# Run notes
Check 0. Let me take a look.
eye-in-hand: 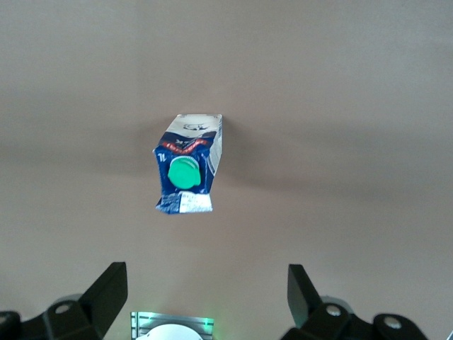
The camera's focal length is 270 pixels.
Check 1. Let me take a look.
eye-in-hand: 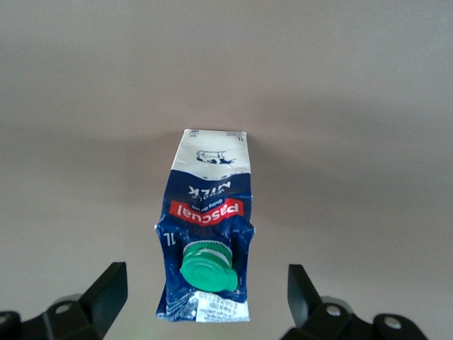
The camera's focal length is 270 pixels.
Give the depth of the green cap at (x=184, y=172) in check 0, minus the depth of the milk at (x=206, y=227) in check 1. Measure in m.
0.105
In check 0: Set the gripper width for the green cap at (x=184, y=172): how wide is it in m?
0.034
